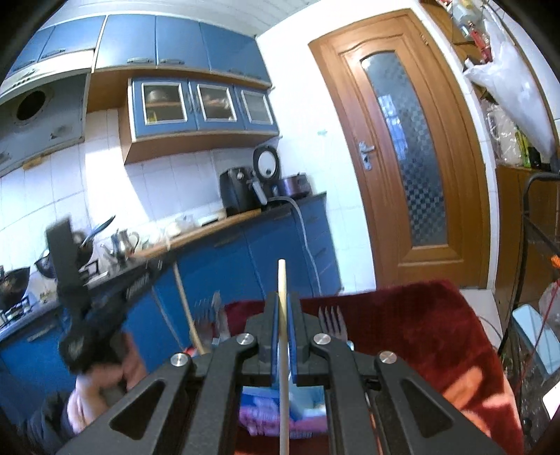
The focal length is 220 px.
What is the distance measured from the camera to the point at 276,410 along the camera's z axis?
159 mm

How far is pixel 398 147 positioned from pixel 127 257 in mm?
1622

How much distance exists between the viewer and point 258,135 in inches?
54.88

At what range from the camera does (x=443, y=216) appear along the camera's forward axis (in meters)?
1.025

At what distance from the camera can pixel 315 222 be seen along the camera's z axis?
1.414m

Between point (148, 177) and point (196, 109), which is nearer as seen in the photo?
point (196, 109)

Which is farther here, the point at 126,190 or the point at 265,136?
the point at 265,136

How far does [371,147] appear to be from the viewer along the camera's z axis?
3.770 ft

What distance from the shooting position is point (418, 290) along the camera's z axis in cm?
38.3

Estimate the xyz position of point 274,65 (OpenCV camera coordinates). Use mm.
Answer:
(-49, -1441, 1300)

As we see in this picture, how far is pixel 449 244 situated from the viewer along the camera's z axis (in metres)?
1.044

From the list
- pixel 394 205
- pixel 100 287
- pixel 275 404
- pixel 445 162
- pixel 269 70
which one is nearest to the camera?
pixel 275 404

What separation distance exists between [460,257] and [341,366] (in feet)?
4.818

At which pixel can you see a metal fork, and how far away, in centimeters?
(333, 324), 38.8 centimeters

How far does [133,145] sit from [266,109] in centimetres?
104.4

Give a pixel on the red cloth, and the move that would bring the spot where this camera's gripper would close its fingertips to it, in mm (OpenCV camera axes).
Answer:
(403, 315), offset (224, 97, 204)

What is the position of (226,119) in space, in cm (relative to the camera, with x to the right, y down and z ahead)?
(-33.3, -76.2, 114.0)

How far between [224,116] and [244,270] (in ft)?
3.090

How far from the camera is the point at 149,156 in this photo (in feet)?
3.382
